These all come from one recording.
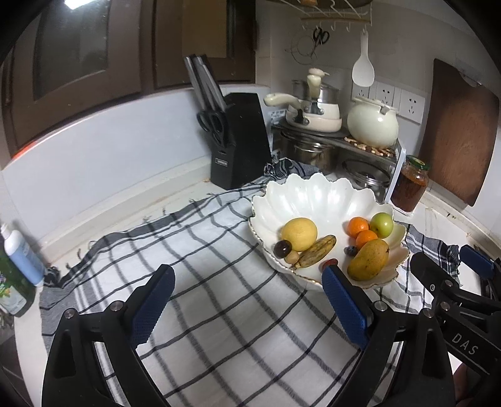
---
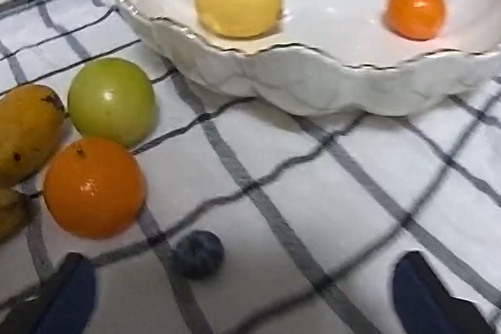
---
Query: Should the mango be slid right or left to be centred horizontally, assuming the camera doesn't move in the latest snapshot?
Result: Right.
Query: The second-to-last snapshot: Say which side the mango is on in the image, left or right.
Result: Right.
